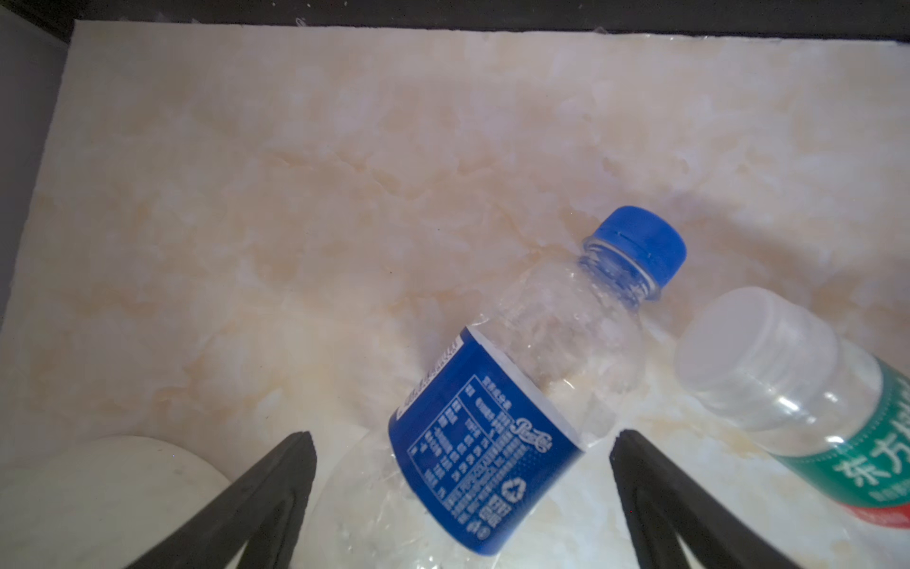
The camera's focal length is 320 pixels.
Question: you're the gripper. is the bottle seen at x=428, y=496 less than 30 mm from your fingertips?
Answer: Yes

